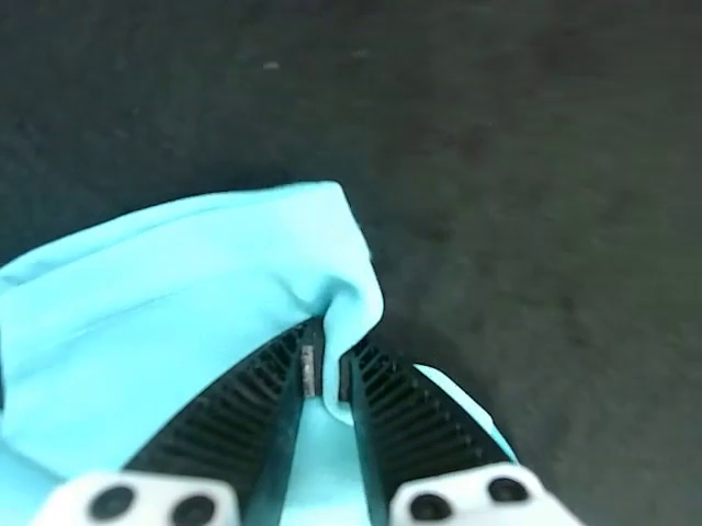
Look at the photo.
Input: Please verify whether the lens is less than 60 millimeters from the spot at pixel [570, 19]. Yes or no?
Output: no
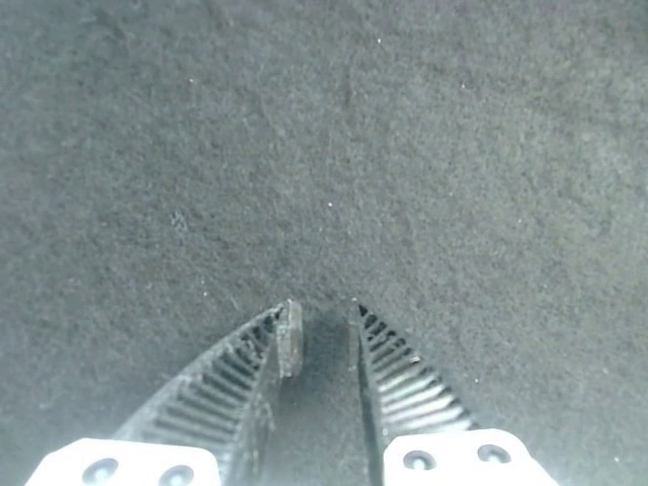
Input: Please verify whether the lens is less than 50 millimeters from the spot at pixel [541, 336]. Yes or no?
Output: no
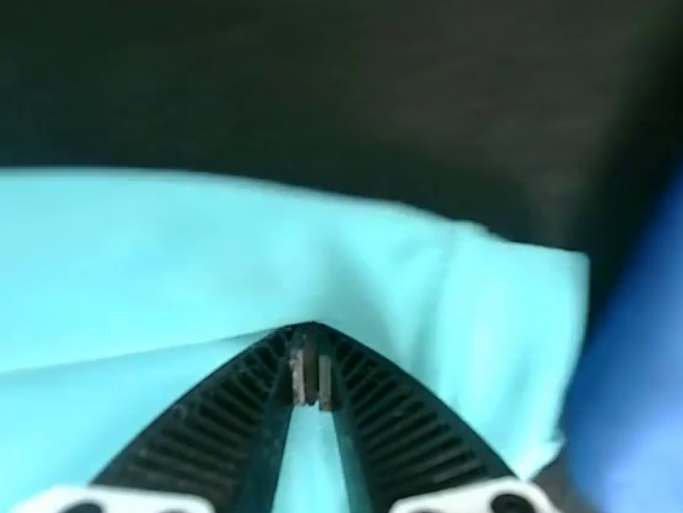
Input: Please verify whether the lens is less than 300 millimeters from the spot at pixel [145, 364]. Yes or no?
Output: yes
